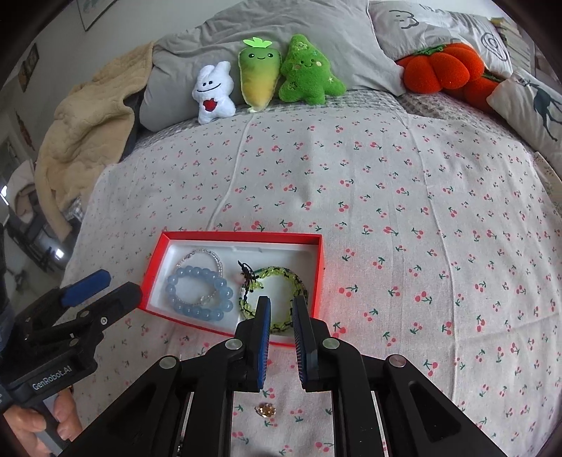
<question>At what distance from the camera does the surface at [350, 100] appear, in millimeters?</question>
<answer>439</answer>
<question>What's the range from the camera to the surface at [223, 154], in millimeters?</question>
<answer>352</answer>
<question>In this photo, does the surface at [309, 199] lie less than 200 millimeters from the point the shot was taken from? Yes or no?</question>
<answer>no</answer>
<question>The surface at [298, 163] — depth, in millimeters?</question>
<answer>299</answer>
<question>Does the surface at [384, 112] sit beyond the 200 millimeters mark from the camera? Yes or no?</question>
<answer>yes</answer>
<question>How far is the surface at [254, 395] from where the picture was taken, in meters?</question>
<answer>0.163</answer>
